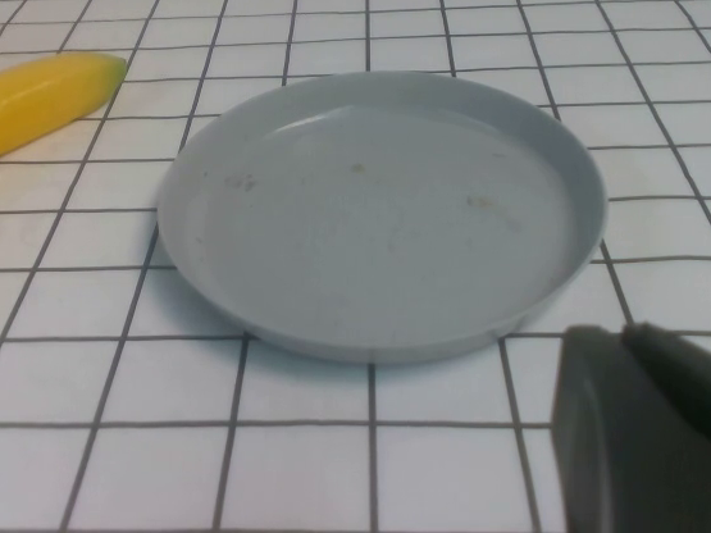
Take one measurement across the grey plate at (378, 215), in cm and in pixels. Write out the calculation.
Actual size ~ 18.2 cm
Edge pixels: (159, 217), (604, 217)
Size in the image = 604 - 159 = 445 px
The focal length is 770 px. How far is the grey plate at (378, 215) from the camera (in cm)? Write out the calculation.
Distance from the camera = focal length * actual size / size in the image = 770 * 18.2 / 445 = 31.5 cm
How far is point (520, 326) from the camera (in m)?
0.292
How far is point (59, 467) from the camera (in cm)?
26.1
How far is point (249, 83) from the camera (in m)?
0.441
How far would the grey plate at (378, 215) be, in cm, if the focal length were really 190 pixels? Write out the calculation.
Distance from the camera = focal length * actual size / size in the image = 190 * 18.2 / 445 = 7.8 cm
